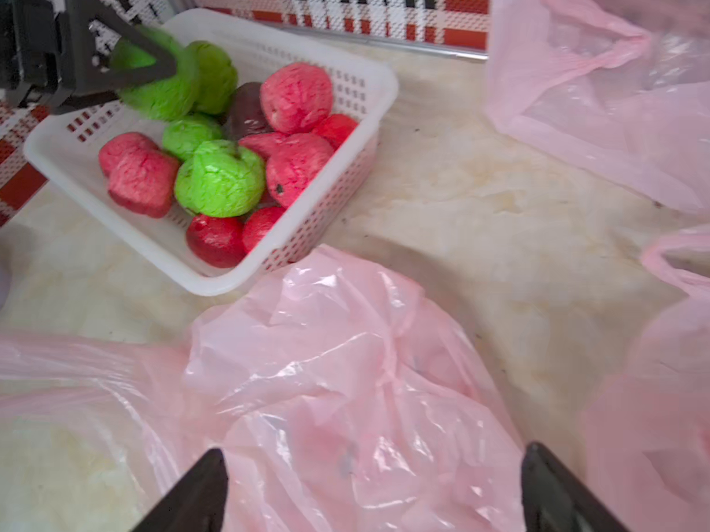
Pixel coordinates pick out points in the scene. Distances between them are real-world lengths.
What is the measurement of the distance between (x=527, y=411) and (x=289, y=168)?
0.280m

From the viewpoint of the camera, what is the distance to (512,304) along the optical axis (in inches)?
14.02

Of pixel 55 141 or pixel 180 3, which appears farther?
pixel 180 3

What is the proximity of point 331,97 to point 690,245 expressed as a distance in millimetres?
347

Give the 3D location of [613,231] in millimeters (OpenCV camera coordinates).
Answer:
(250, -31, 371)

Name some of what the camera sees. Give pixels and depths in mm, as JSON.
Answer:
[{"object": "green apple", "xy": [160, 98], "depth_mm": 378}]

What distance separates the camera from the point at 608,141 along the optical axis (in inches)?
15.55

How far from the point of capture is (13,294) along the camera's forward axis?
472 mm

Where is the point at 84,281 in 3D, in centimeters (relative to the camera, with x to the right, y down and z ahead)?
(-31.6, 1.6, 46.2)

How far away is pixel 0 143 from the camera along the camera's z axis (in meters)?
0.550

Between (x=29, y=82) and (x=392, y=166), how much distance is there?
0.331 metres

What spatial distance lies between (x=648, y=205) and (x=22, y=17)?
1.757 feet

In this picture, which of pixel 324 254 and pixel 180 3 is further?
pixel 180 3

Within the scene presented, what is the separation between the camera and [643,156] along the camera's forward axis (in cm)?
37.5

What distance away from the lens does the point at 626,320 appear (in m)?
0.331

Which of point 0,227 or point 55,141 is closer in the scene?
point 55,141

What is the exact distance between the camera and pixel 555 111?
39.8 centimetres

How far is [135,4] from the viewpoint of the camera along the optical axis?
0.671 metres
